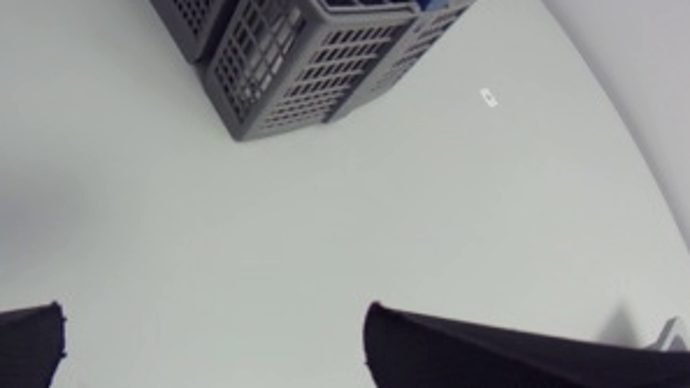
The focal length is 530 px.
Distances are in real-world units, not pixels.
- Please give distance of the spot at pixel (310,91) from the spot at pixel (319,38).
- 5.9 centimeters
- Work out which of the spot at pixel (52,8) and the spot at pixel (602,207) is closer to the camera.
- the spot at pixel (52,8)
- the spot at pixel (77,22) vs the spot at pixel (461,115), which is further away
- the spot at pixel (461,115)
